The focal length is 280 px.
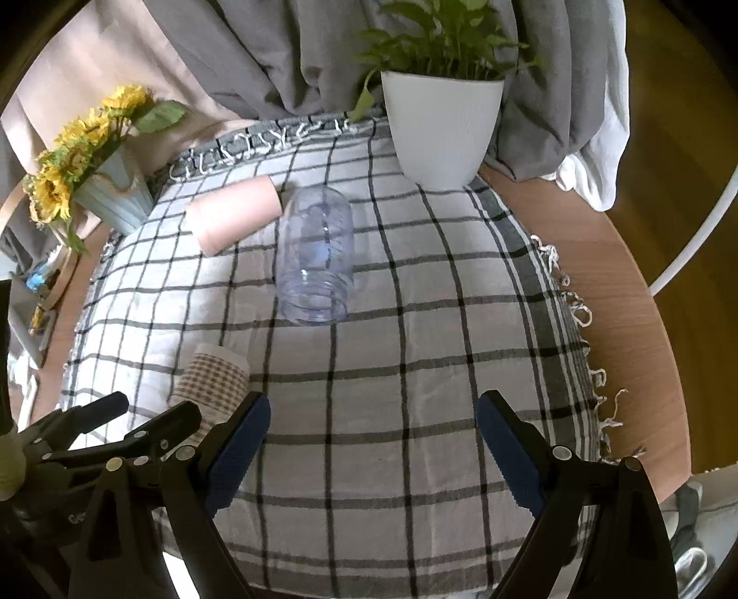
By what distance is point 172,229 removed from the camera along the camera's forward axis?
35.4 cm

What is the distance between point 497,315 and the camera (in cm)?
23.9

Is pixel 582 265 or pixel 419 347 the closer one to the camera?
pixel 419 347

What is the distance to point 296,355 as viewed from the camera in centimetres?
23.9

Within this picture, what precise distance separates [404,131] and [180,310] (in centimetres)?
33.0

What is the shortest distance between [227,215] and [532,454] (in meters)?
0.33

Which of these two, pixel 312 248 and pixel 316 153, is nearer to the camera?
pixel 312 248

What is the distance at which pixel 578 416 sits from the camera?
0.19m

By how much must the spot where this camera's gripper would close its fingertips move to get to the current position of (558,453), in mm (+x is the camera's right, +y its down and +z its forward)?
(55, 5, -65)

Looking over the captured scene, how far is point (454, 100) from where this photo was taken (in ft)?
0.68

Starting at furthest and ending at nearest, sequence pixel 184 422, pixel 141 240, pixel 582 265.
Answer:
pixel 141 240
pixel 582 265
pixel 184 422

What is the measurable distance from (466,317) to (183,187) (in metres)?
0.54

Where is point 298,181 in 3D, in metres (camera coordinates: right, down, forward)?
(-0.106, -0.194, 0.365)

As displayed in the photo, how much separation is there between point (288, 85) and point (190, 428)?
0.49 meters

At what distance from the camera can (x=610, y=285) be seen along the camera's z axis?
24.9 cm

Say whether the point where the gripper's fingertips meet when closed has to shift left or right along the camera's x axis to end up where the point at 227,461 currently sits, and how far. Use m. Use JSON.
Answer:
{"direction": "left", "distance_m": 0.046}

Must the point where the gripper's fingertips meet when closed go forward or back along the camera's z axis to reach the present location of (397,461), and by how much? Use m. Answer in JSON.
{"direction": "forward", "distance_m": 0.062}

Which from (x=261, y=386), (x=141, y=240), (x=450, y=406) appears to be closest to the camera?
(x=450, y=406)

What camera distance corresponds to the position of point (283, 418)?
8.41 inches

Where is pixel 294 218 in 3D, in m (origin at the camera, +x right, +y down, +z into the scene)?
(-0.068, -0.086, 0.233)

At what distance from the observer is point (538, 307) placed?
23.8 cm

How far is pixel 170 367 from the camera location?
0.24 metres

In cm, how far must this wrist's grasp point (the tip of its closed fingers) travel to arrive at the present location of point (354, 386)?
9.6

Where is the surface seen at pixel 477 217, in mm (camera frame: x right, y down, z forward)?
(121, -115, 299)

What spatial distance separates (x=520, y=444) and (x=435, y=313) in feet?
0.59

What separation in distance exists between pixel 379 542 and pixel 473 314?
0.21 meters

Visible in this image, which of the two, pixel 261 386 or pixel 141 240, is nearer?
pixel 261 386
